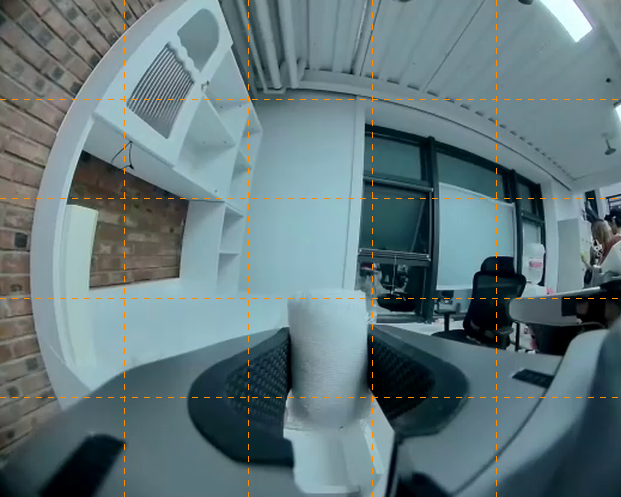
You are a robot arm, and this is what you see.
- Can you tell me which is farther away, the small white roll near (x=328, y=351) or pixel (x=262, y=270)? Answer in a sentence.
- In terms of distance to the camera, between the small white roll near (x=328, y=351) and pixel (x=262, y=270) the larger belongs to pixel (x=262, y=270).
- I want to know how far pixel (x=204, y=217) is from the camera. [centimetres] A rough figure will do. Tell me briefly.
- The depth of pixel (x=204, y=217) is 84cm.
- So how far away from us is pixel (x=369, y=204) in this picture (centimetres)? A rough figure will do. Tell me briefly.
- In camera coordinates, pixel (x=369, y=204) has a depth of 170cm.
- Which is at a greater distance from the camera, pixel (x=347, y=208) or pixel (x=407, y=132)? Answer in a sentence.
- Measured from the camera, the farther of pixel (x=347, y=208) and pixel (x=407, y=132) is pixel (x=407, y=132).
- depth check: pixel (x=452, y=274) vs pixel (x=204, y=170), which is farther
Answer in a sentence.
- Of the two, pixel (x=452, y=274) and pixel (x=204, y=170), the farther is pixel (x=452, y=274).
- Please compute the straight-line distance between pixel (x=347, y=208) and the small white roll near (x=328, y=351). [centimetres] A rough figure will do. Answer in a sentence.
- The actual distance between pixel (x=347, y=208) and the small white roll near (x=328, y=351) is close to 142cm.
